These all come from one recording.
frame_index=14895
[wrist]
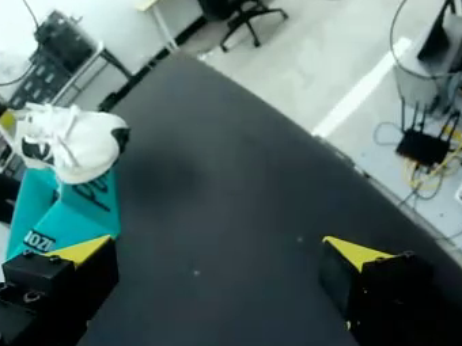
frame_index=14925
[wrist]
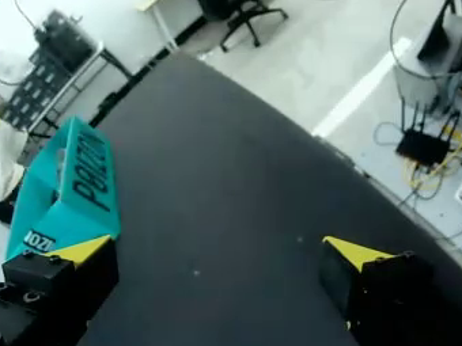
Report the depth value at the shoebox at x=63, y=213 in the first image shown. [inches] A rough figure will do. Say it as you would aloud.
Nineteen inches.
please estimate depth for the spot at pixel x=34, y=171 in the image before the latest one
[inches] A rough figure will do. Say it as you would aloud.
Thirty-two inches.
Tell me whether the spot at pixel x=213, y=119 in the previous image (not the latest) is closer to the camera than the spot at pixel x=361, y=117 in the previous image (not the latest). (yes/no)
Yes.
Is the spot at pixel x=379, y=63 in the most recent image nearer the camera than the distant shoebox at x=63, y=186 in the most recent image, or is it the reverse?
The distant shoebox at x=63, y=186 in the most recent image.
